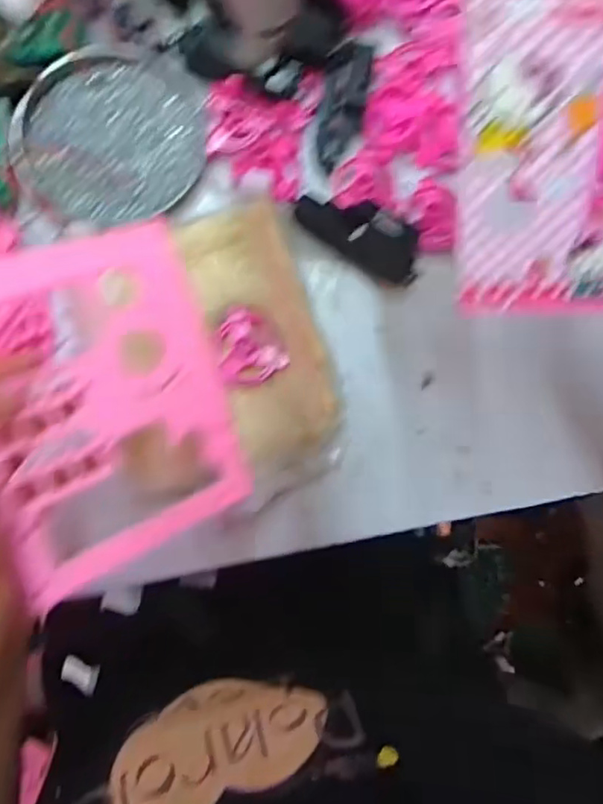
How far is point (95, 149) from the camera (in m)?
0.419
